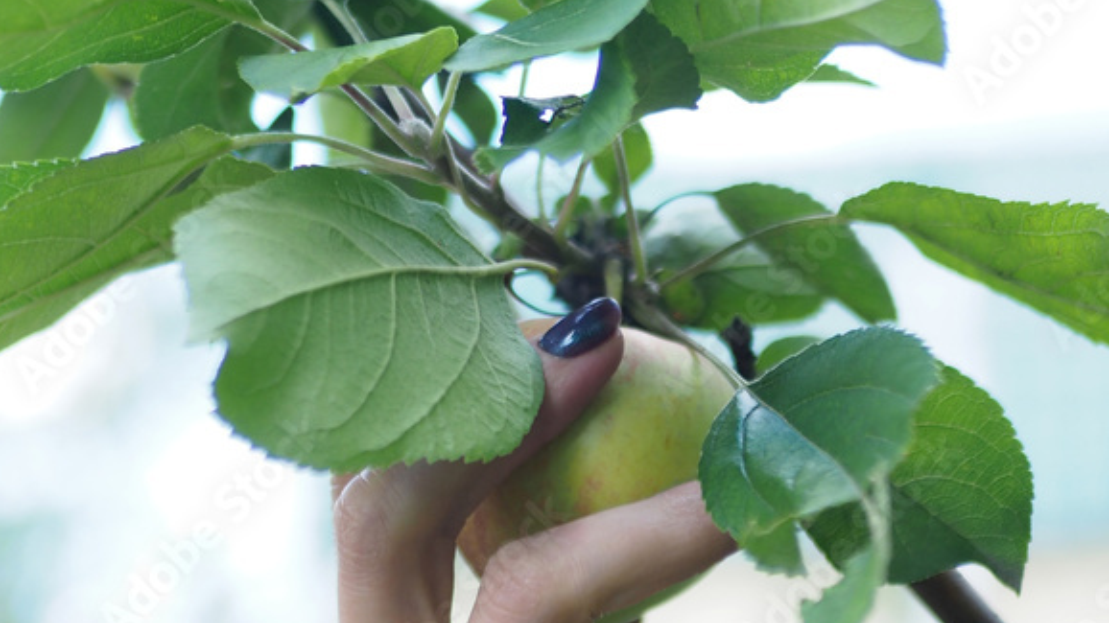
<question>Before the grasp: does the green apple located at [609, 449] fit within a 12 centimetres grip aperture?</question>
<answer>Yep</answer>
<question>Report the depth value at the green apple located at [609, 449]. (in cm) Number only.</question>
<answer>31.9</answer>
